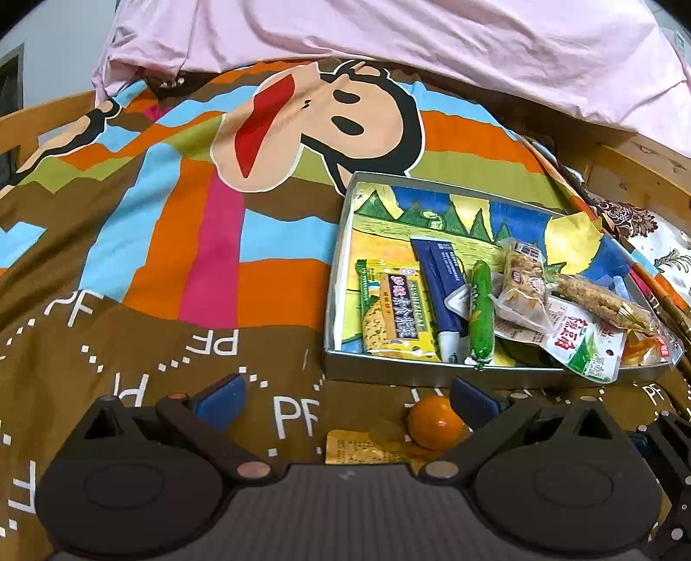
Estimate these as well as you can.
[request] Find the depth of point (175, 146). Give it in cm.
[reply] About 25.7 cm
[request] Find the depth of the pink sheet at (388, 43). Give it in cm.
[reply] About 46.3 cm
[request] Find the depth of the bed cover at (151, 259). Give it in cm.
[reply] About 19.9 cm
[request] Find the depth of point (92, 191). Give it in cm.
[reply] About 19.3 cm
